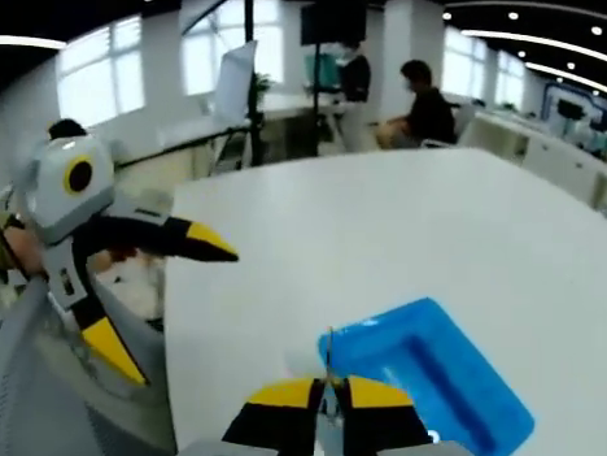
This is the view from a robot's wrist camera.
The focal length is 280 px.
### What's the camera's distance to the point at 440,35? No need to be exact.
107in

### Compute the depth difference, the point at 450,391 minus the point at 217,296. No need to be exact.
-5in

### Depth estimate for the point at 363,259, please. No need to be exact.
15in

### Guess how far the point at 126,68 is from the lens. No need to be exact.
102in

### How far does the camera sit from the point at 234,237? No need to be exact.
17in

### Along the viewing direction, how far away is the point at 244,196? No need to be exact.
23in

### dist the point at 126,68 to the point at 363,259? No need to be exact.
154in

